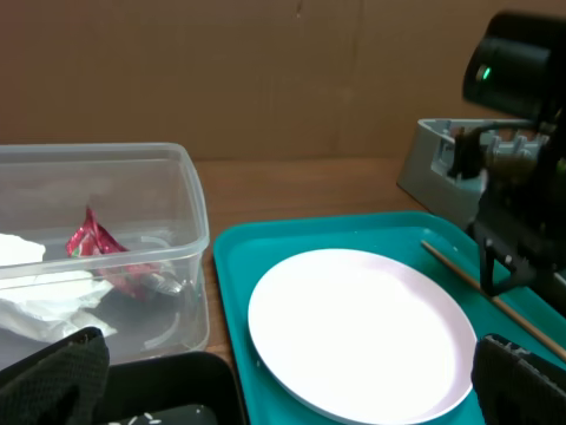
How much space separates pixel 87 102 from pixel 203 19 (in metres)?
0.193

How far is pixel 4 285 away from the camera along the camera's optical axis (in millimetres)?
213

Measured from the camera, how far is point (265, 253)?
0.412 meters

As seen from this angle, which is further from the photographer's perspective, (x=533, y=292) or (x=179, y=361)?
(x=533, y=292)

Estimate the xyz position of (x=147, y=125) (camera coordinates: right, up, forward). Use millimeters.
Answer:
(-197, 127, 565)

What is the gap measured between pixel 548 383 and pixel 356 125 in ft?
2.052

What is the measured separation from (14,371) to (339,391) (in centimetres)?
24.1

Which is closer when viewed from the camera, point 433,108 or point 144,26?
point 144,26

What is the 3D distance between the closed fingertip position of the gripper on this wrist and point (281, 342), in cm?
21.5

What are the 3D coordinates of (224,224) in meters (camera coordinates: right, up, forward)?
(-0.069, -0.015, 0.459)

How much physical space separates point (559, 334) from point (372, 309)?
174mm

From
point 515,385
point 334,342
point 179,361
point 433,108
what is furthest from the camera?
point 433,108

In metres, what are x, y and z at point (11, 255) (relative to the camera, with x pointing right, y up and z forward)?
(-0.219, -0.035, 0.311)

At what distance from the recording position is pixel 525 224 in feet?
0.899

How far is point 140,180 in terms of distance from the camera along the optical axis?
38.4 cm

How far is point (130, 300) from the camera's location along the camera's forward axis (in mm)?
297

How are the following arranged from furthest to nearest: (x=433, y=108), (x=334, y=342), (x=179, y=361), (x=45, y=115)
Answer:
(x=433, y=108), (x=45, y=115), (x=334, y=342), (x=179, y=361)

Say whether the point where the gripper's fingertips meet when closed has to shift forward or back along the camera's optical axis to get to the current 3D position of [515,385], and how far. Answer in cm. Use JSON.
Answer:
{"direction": "back", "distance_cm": 1.8}

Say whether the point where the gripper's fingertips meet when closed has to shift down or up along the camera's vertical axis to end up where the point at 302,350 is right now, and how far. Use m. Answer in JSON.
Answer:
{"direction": "down", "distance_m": 0.073}

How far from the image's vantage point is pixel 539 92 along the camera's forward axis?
242 millimetres

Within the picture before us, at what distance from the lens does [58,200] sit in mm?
371

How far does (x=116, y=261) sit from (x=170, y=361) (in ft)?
0.235

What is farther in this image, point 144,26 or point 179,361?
point 144,26

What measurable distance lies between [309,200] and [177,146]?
0.217 meters

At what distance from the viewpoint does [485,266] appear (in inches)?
13.25

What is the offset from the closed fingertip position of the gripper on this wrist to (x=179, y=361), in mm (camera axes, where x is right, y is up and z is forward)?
(-66, -60, 146)

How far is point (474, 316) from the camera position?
0.356 metres
